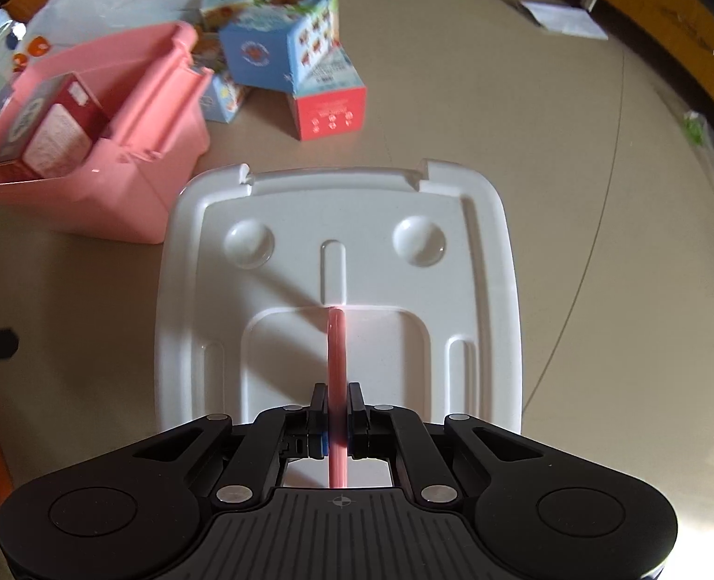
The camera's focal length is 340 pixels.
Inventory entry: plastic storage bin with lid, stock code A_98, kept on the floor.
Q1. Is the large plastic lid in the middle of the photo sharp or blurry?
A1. Fairly sharp

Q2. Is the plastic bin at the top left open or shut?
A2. Open

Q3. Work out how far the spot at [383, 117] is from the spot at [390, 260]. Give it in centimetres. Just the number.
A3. 29.3

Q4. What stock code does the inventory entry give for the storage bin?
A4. The stock code for the storage bin is A_98.

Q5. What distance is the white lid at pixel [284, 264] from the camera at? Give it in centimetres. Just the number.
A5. 15.1

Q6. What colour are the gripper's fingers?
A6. Black

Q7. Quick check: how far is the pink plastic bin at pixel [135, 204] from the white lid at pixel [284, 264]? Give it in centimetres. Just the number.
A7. 18.6

